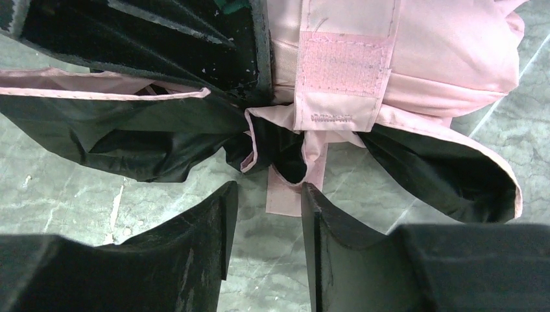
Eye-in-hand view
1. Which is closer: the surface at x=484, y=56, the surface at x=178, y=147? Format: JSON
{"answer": "surface at x=484, y=56"}
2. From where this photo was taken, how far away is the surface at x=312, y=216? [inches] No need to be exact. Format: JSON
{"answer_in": 4}
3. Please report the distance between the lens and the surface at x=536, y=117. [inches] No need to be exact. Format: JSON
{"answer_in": 6}
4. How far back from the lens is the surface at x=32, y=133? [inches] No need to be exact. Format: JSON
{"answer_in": 3}
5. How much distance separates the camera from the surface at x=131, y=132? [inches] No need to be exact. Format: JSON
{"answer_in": 4}
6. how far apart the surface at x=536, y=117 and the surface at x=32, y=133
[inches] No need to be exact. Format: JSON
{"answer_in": 9}
